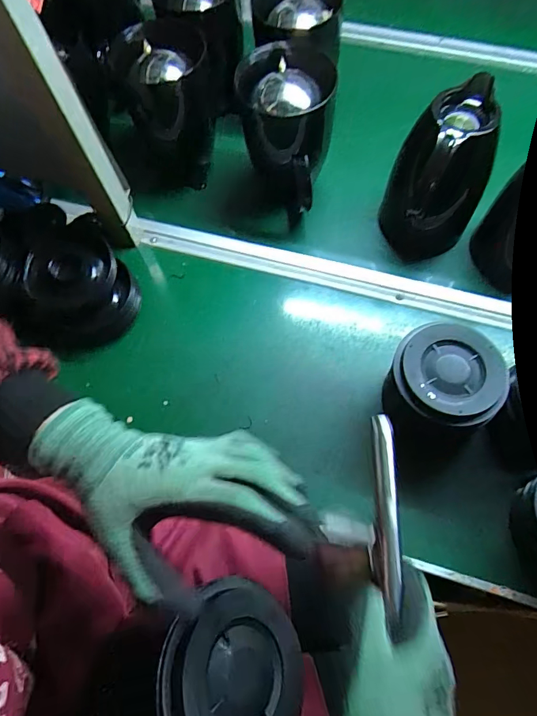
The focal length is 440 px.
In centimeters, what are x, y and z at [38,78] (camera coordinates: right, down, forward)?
(-22.7, -27.5, 43.8)

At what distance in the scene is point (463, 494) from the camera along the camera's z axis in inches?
20.72

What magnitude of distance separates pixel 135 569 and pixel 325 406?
35.2 centimetres

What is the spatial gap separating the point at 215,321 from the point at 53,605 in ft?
1.259

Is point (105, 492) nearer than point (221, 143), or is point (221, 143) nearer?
point (105, 492)

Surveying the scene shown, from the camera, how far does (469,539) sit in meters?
0.510

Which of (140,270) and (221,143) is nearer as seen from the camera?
(140,270)

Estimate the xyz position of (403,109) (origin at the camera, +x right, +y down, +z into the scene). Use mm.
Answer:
(250, -458, 821)

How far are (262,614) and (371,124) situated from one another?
809 millimetres

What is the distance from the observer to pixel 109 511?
276 mm

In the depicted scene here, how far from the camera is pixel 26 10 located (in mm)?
389

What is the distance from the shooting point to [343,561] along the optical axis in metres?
0.358

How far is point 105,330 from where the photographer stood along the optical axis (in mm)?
623

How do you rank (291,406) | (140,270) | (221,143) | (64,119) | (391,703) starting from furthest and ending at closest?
1. (221,143)
2. (140,270)
3. (291,406)
4. (64,119)
5. (391,703)

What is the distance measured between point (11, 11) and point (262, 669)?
0.570 meters

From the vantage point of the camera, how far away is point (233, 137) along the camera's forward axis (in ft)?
2.416

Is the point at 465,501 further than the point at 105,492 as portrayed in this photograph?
Yes

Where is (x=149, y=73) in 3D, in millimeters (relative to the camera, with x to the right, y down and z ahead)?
(-156, -372, 580)

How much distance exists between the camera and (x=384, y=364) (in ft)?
1.913

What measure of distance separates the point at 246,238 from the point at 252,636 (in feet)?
1.680

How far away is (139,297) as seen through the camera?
642mm

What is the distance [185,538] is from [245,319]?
31.2 centimetres

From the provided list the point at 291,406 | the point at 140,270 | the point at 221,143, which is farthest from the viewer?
the point at 221,143
